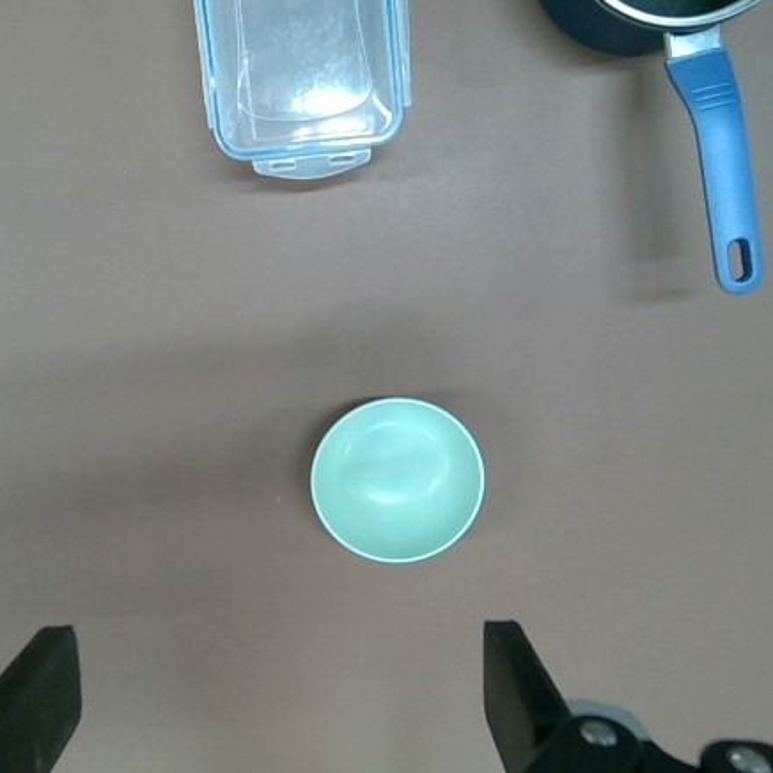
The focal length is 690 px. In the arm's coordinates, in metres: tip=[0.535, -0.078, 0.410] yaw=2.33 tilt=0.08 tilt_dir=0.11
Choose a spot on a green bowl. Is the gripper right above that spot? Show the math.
Green bowl: at (399, 467)
Where the gripper would land: (334, 366)
Offset right in the picture ≈ 0.055 m
Offset up in the picture ≈ -0.086 m
Picture right, in the arm's axes = (cos(yaw), sin(yaw)) = (cos(2.33), sin(2.33)) = (-0.688, 0.725)
Picture up, in the arm's axes = (-sin(yaw), cos(yaw)) = (-0.725, -0.688)
Move = offset right × picture right + offset up × picture up = 0.055 × (-0.688, 0.725) + (-0.086) × (-0.725, -0.688) = (0.025, 0.099) m
Target = tip + move = (0.535, -0.078) + (0.025, 0.099) = (0.560, 0.021) m
Length of the move = √(0.025² + 0.099²) = 0.102 m
Lined up (within 0.02 m)? 0.102 ≥ 0.02, so no
